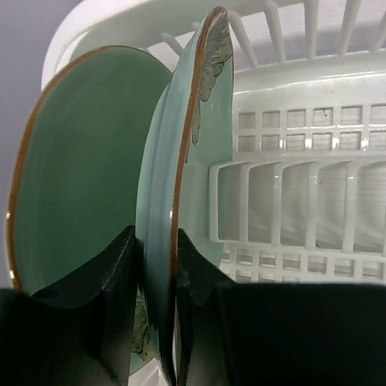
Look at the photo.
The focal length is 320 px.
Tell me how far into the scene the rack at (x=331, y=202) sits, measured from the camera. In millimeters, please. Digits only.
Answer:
259
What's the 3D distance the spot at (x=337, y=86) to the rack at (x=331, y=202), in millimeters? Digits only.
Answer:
90
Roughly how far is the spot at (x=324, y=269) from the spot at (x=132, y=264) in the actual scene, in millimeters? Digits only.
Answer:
202
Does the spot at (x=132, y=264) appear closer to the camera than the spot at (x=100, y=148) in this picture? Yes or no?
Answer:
Yes
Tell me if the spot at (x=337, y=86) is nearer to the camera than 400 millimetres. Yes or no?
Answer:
Yes
